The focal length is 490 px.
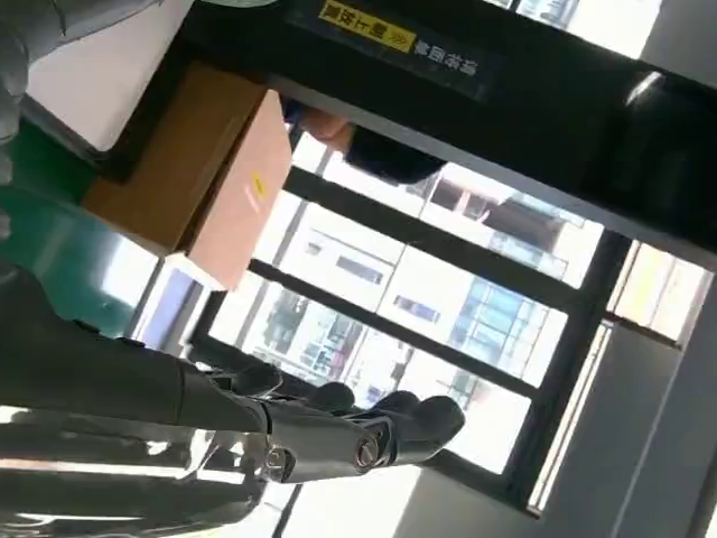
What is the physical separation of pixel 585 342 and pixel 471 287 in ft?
2.25

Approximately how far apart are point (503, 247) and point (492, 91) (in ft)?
8.60

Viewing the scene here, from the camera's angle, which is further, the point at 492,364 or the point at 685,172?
the point at 492,364

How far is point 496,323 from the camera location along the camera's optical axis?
2882 mm

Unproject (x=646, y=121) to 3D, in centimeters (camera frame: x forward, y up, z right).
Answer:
(44.2, 13.2, 25.7)

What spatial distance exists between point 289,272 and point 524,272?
141.3 centimetres

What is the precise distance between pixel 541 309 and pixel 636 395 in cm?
64.8

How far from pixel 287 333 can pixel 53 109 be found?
2.63m

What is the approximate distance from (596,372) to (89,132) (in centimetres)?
282.3

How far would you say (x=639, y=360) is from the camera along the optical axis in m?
2.68

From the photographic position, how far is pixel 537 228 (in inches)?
116.94

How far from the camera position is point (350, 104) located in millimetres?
448

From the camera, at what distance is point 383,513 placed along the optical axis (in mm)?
2583

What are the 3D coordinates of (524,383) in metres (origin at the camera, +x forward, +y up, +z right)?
(2.789, -0.654, 0.941)

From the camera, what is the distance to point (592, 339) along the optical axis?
270.9cm

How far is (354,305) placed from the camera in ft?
9.64

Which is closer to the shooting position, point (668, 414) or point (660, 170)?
point (660, 170)

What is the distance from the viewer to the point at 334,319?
9.602ft

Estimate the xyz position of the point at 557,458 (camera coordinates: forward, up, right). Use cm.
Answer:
(258.4, -100.2, 104.5)

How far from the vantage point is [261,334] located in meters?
2.91

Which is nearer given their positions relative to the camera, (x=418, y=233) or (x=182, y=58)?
(x=182, y=58)
